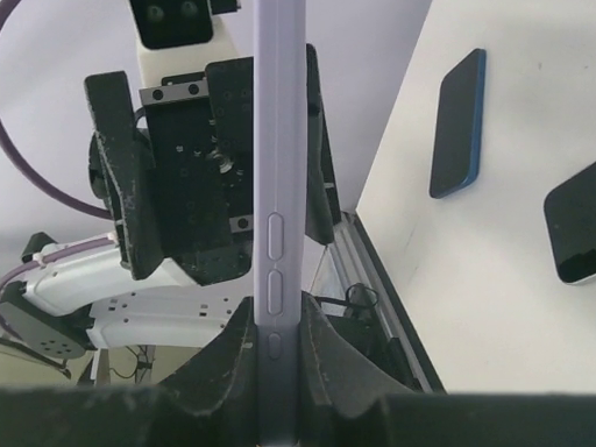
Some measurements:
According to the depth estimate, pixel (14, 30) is 62.5 cm from the camera.
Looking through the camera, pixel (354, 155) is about 76.1 cm away.
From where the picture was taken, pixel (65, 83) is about 66.6 cm away.
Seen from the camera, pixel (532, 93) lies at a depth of 37.6 cm.
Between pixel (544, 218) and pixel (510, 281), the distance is 5.4 cm.
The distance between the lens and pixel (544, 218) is 33.2 cm.
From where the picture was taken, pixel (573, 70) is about 33.9 cm away.
